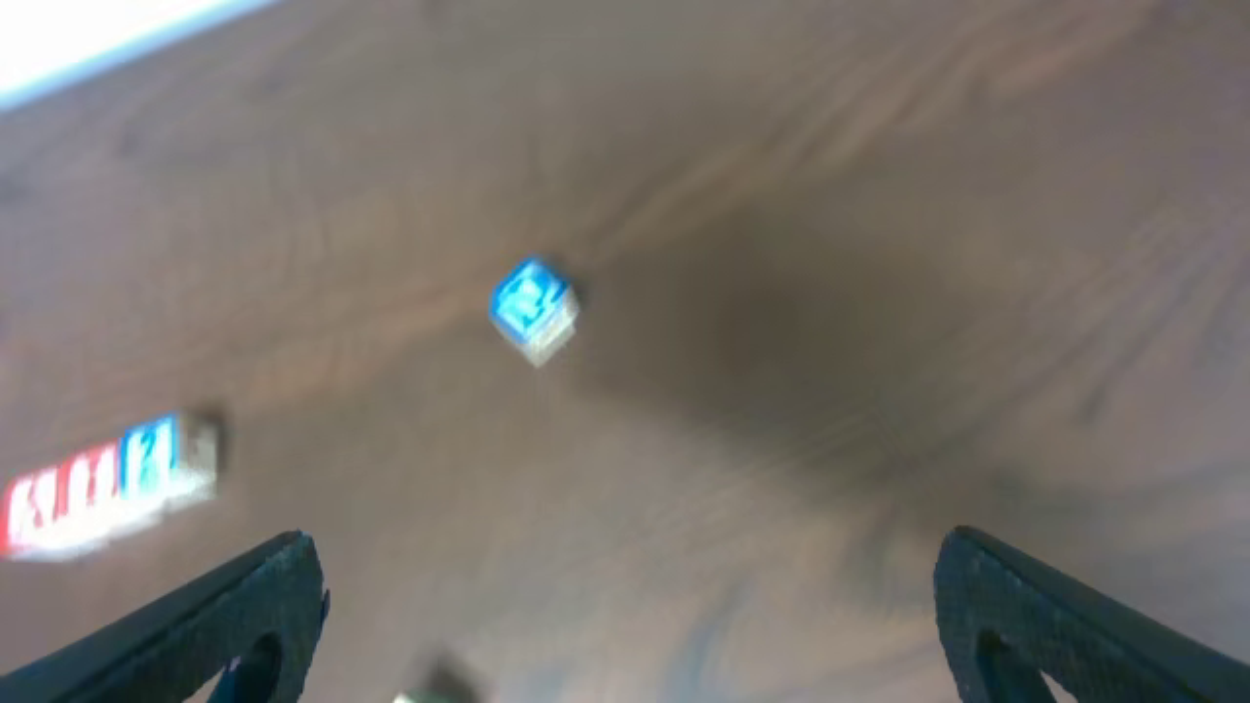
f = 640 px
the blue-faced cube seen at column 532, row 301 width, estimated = 4.6 cm.
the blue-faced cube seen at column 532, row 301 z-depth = 31.5 cm.
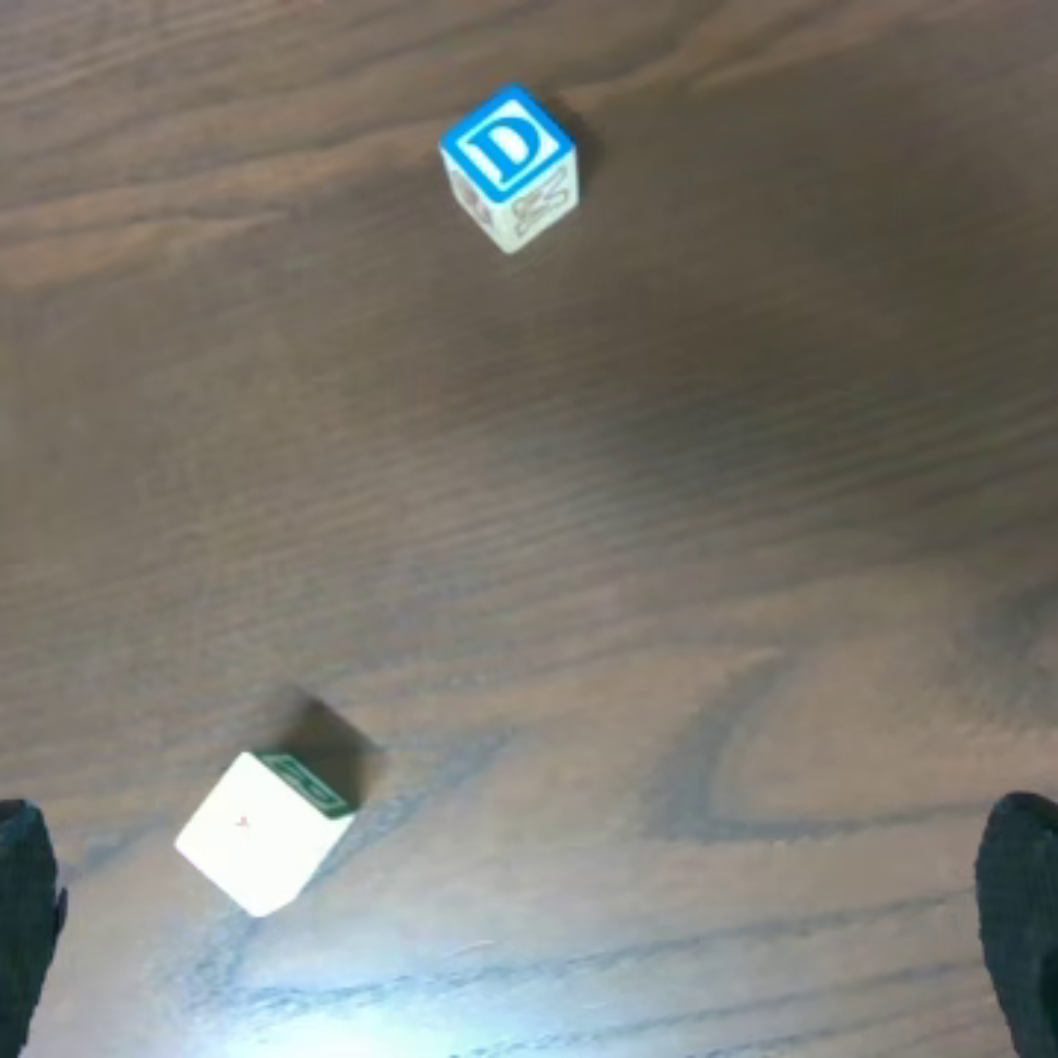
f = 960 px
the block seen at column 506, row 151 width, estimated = 3.4 cm.
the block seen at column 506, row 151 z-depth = 27.6 cm.
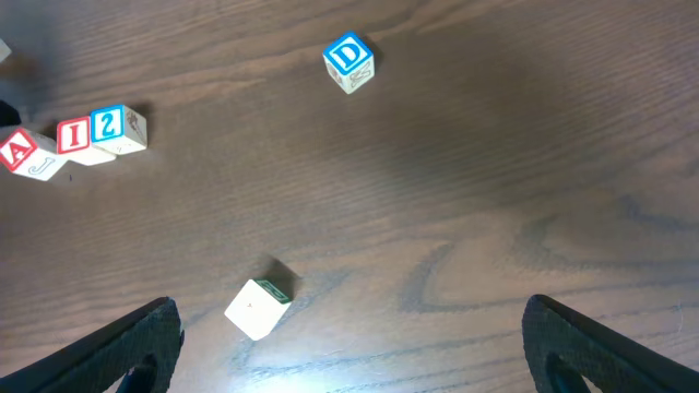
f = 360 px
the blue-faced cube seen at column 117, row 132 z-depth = 28.4 cm.
